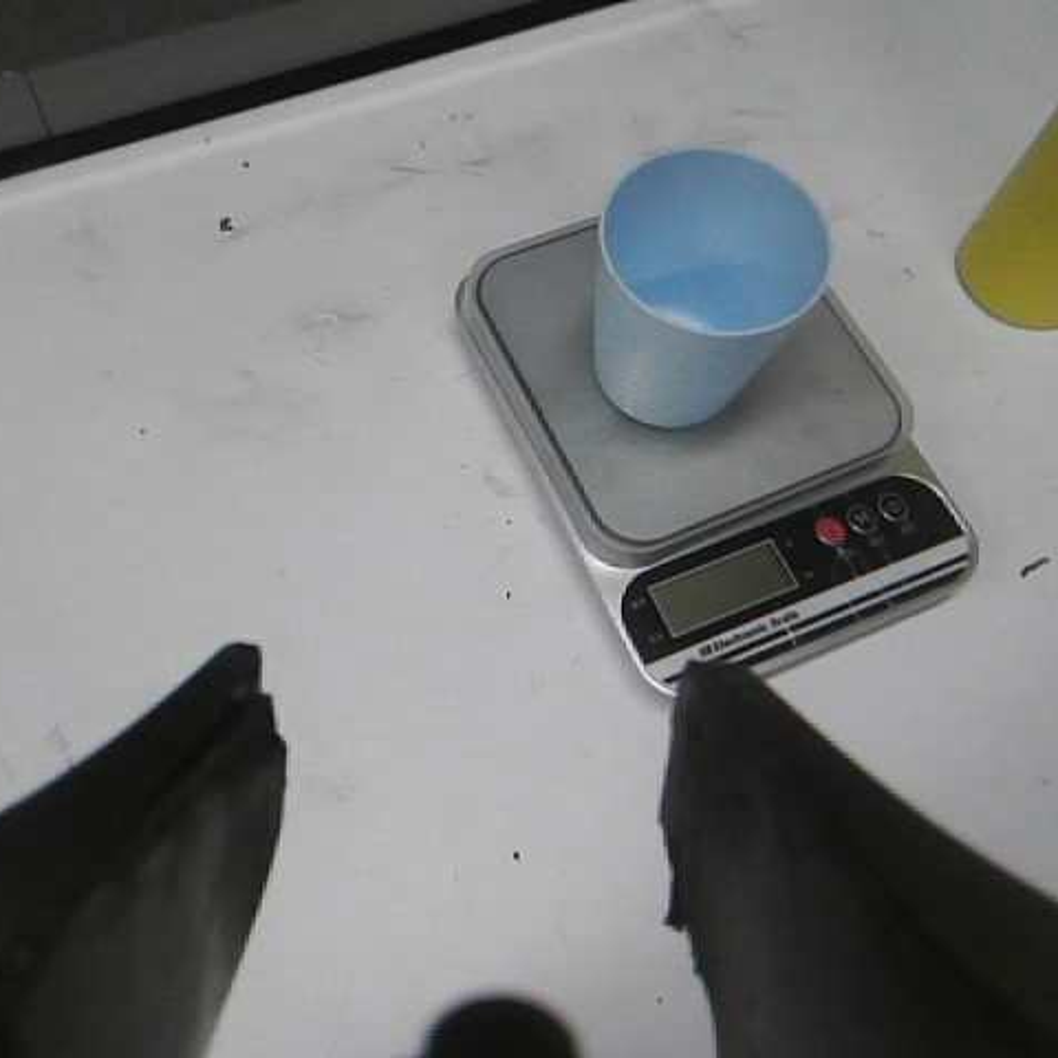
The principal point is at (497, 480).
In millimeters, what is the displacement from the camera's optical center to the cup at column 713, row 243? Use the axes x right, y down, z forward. 77, -85, 388
